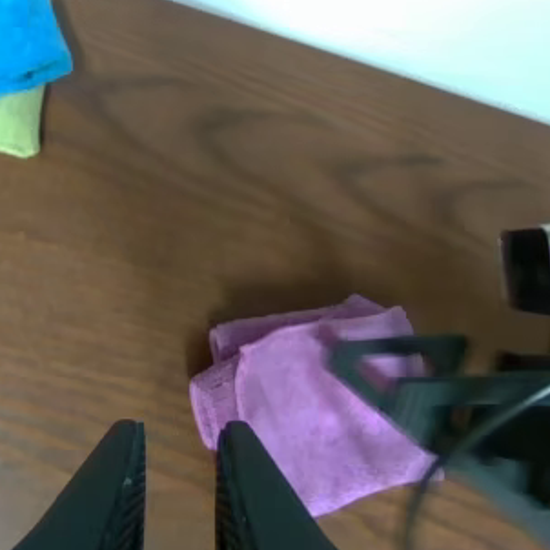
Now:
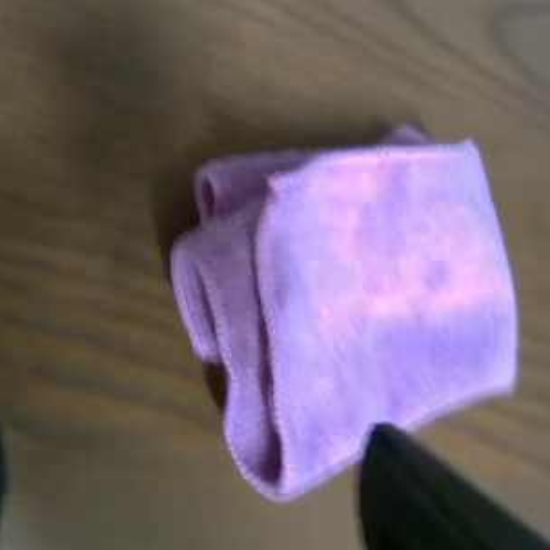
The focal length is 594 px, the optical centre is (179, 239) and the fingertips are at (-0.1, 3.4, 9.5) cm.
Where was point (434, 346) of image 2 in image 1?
[362, 446]
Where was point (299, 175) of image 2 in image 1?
[262, 342]
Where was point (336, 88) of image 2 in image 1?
[313, 263]
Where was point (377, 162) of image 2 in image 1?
[321, 329]
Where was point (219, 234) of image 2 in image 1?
[215, 373]
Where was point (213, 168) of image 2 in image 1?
[219, 329]
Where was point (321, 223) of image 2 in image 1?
[282, 366]
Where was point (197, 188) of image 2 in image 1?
[210, 341]
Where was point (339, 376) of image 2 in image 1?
[297, 464]
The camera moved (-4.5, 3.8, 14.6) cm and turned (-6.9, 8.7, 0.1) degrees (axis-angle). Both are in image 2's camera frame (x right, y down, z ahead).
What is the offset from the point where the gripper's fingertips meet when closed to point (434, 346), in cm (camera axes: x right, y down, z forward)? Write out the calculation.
Match in image 1: (362, 446)
Lens distortion: small
With the camera's turn undone = (362, 446) rotated by (6.9, -8.7, -0.1) degrees = (263, 363)
Disparity in x = 263 - 434 = -171 px
Pixels from centre = 263 - 179 = 84 px
Depth = (focal length * move right - pixels from centre * move ahead) / disparity = (594 * (-4.5) - 84 * 14.6) / (-171) = (-2673 - 1226.4) / (-171) = -3899.4 / (-171) = 22.8 cm
Right of the camera = (x - centre x) * depth / focal length = (434 - 179) * 22.8 / 594 = 9.8 cm
Down from the camera = (y - centre y) * depth / focal length = (346 - 239) * 22.8 / 594 = 4.1 cm
From the fingertips = (right, down, depth) - fingertips = (9.8, 4.1, 22.8) - (-0.1, 3.4, 9.5) = (9.9, 0.7, 13.3) cm
Between the fingers? no
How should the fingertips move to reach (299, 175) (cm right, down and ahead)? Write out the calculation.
Match in image 1: (262, 342)
Lens distortion: small
With the camera's turn undone = (262, 342) rotated by (6.9, -8.7, -0.1) degrees = (171, 269)
Disparity in x = 171 - 299 = -128 px
Pixels from centre = 171 - 179 = -8 px
Depth = (focal length * move right - pixels from centre * move ahead) / disparity = (594 * (-4.5) - (-8) * 14.6) / (-128) = (-2673 - (-116.8)) / (-128) = -2556.2 / (-128) = 20.0 cm
Right of the camera = (x - centre x) * depth / focal length = (299 - 179) * 20.0 / 594 = 4.0 cm
Down from the camera = (y - centre y) * depth / focal length = (175 - 239) * 20.0 / 594 = -2.2 cm
From the fingertips = (right, down, depth) - fingertips = (4.0, -2.2, 20.0) - (-0.1, 3.4, 9.5) = (4.1, -5.6, 10.5) cm
Between the fingers? no
